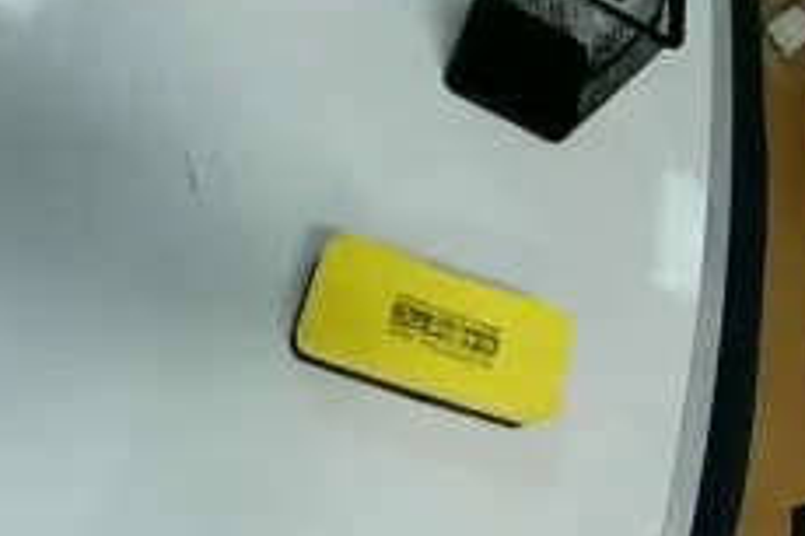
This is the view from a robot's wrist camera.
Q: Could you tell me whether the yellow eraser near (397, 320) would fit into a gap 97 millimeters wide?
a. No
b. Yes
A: b
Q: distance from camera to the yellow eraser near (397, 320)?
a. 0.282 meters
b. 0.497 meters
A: a
